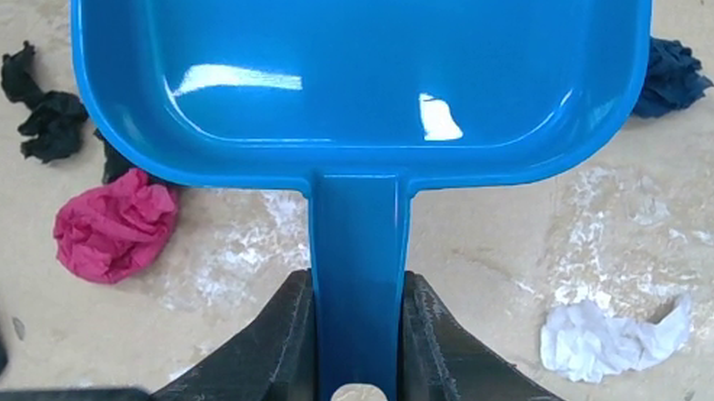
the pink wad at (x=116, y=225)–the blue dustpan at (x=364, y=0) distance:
23.1 centimetres
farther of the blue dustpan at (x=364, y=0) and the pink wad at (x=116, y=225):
The pink wad
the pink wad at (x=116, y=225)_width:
4.9 centimetres
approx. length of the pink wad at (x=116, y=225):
7.1 centimetres
